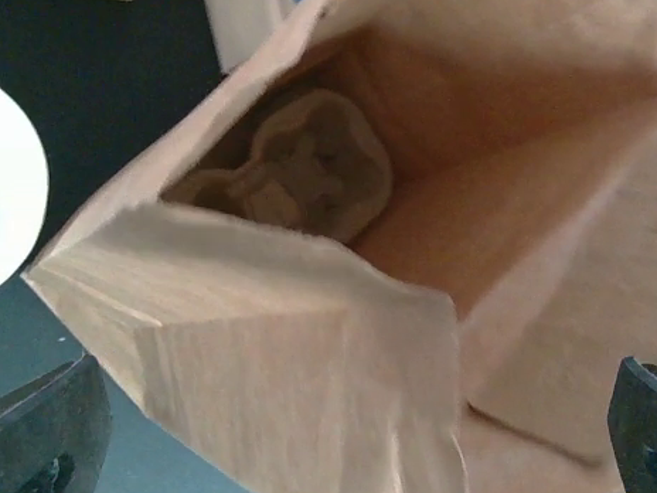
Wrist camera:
Question: How far would the fingers have to move in a straight line to touch the brown paper bag near (521,40)? (Unit: cm)
Answer: Estimated at 26.3 cm.

